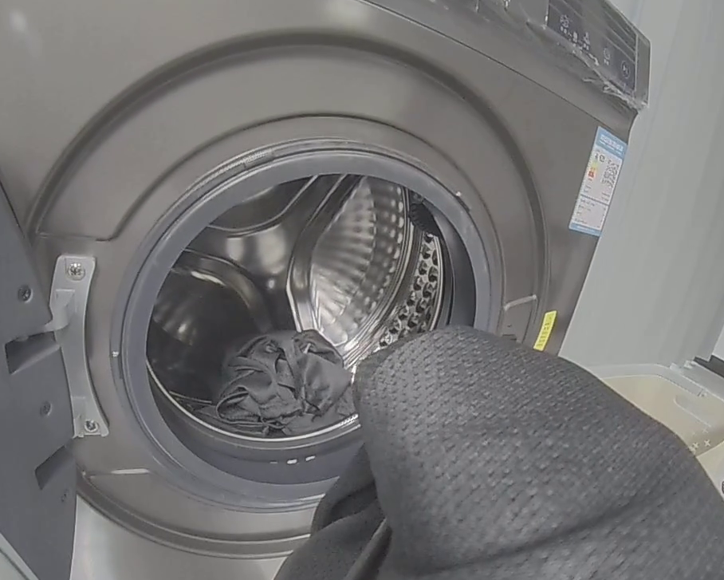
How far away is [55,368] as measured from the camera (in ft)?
0.67

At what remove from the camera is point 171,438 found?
0.994 ft

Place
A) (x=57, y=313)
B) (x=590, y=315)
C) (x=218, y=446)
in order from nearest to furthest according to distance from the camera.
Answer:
1. (x=57, y=313)
2. (x=218, y=446)
3. (x=590, y=315)

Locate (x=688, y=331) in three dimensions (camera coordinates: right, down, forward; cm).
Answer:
(159.0, 20.9, 164.3)

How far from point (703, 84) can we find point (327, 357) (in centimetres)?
157.9

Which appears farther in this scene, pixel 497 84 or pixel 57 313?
pixel 497 84

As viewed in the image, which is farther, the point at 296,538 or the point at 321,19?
the point at 296,538

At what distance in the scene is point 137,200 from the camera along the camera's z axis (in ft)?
0.78

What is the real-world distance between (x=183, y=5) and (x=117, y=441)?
0.955 ft

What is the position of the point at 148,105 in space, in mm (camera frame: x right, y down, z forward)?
(-124, -103, 216)

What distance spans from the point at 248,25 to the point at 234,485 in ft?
1.15

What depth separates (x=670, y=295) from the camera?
144.1cm

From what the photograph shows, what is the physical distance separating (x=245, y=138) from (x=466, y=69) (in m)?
0.17

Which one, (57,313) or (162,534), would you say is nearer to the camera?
(57,313)

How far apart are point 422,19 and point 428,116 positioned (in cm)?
7.0

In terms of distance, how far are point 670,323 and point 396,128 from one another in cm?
185.0

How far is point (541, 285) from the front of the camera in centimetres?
40.9

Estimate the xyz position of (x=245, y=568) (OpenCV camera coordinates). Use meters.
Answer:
(-0.126, 0.280, 0.373)

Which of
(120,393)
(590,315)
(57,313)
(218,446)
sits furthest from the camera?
(590,315)

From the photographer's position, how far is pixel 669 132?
1.09 meters

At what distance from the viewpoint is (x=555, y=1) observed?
0.915ft

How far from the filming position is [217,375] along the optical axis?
490 mm

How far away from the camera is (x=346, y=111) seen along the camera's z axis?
26.9 centimetres
